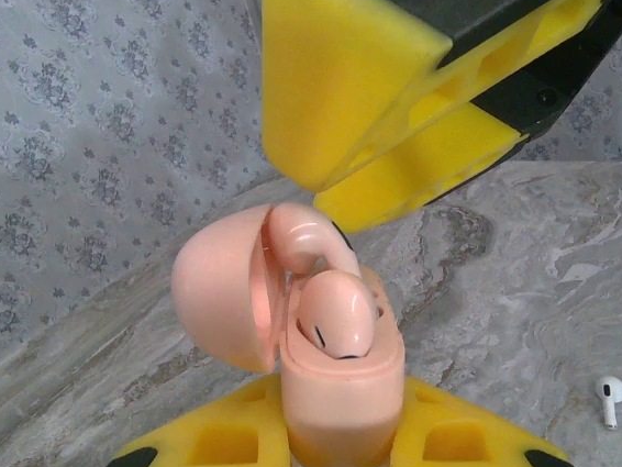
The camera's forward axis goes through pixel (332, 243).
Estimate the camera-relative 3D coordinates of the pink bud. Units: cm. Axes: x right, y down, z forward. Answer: (0.1, 1.1, 6.6)
